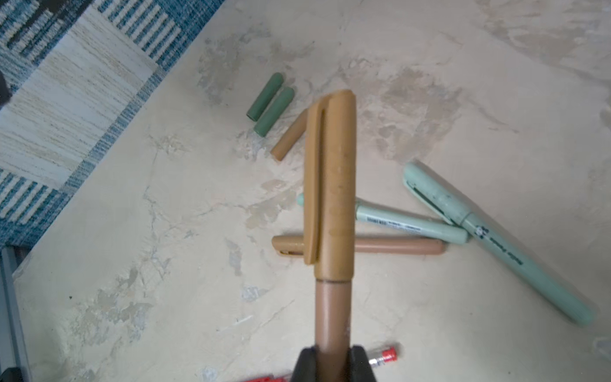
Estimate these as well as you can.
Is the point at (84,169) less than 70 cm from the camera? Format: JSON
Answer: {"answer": true}
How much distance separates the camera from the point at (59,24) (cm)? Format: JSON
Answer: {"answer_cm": 44.3}
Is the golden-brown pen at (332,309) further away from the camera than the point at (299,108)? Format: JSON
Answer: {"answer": false}
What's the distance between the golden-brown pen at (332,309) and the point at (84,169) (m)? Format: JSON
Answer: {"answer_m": 0.592}
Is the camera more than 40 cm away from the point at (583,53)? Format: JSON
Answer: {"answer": false}
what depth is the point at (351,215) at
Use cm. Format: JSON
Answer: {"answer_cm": 8.9}
